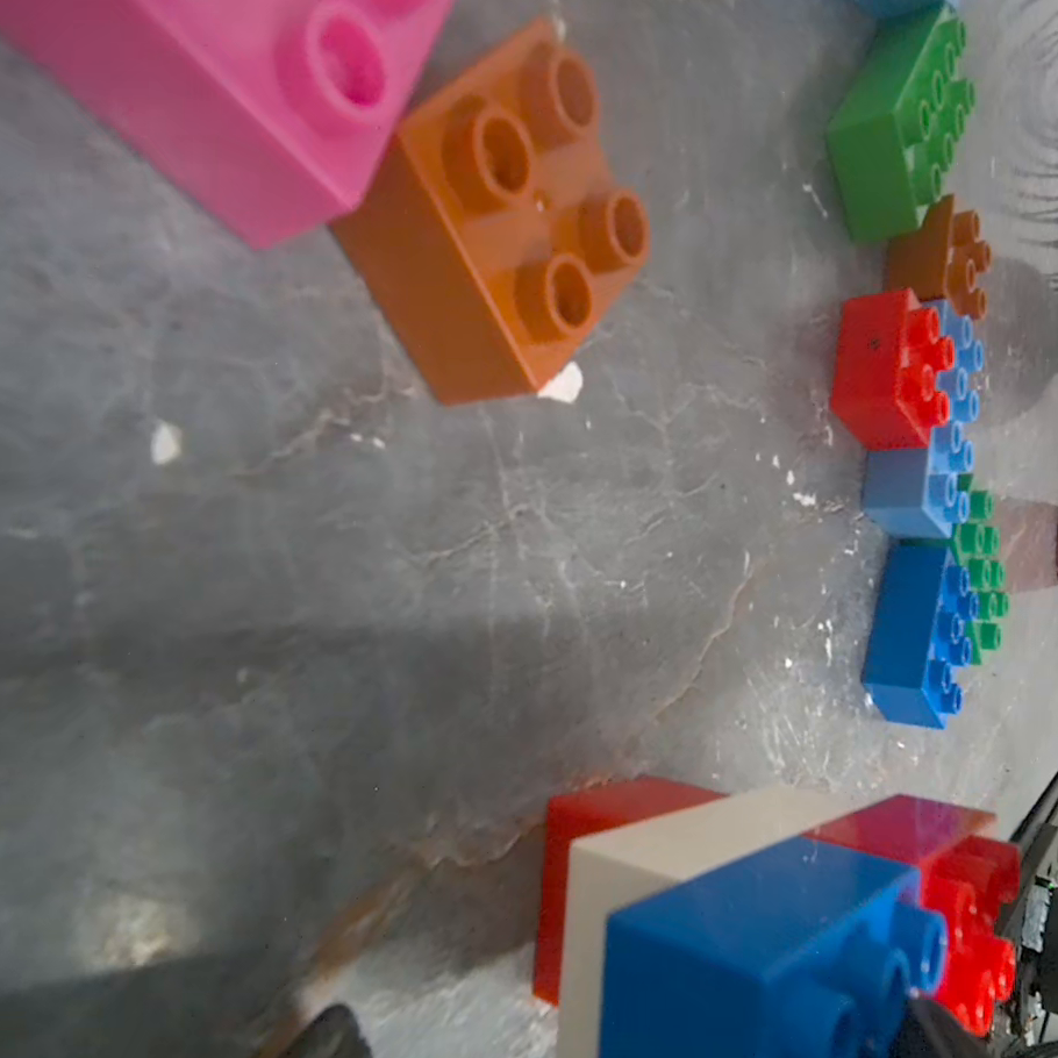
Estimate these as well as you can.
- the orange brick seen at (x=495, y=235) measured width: 4 cm
